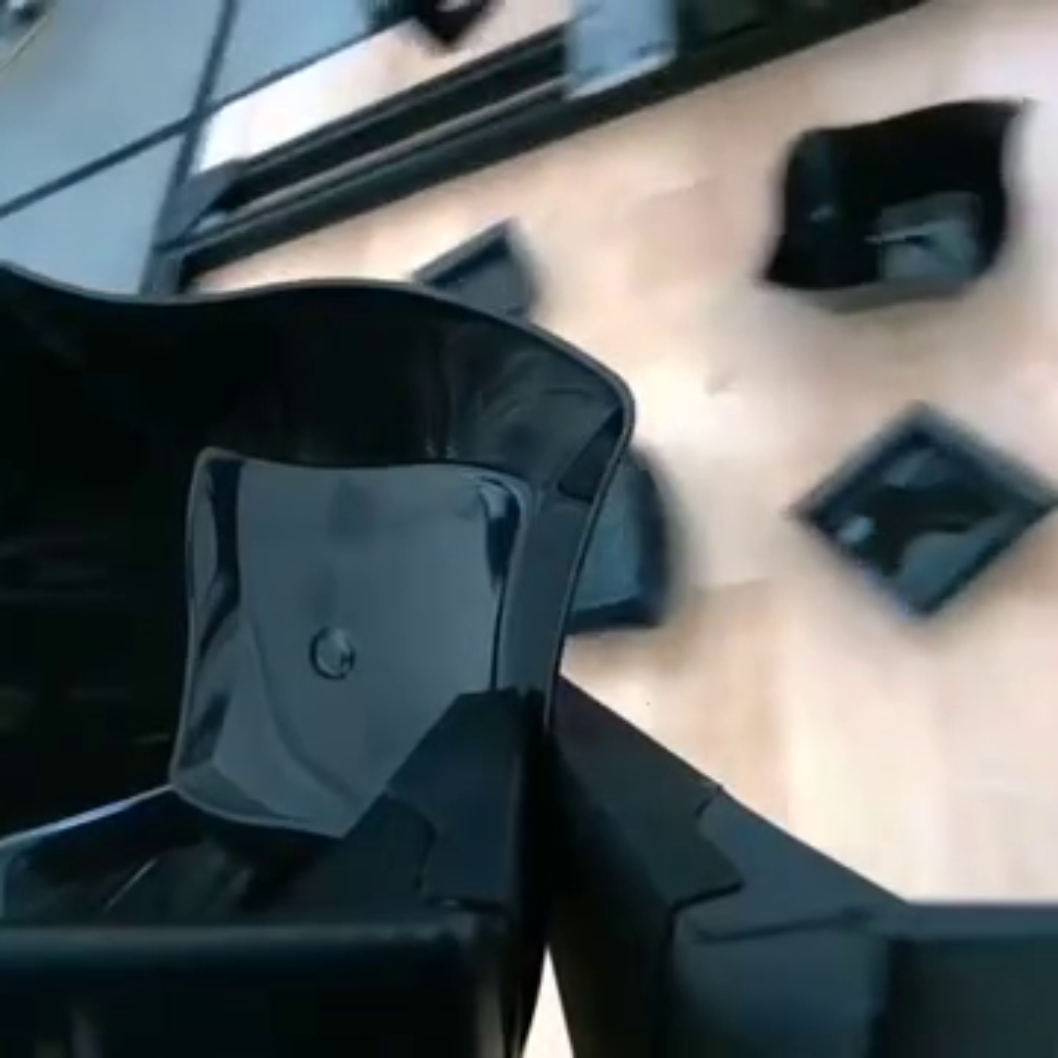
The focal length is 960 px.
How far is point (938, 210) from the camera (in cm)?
36.9
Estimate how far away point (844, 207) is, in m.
0.380
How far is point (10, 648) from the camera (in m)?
0.151
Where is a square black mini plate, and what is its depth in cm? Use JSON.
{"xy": [930, 501], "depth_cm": 32.8}
